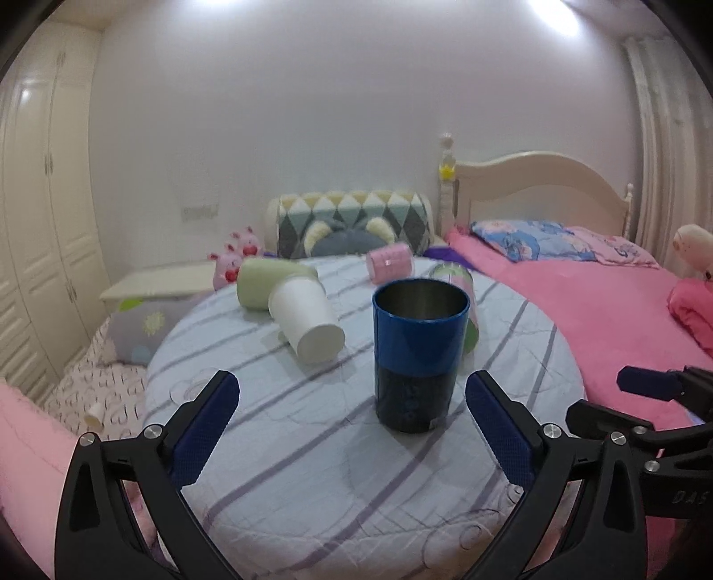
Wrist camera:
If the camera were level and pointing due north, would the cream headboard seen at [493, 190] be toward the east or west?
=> east
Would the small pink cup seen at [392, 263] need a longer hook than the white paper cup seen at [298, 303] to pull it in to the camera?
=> yes
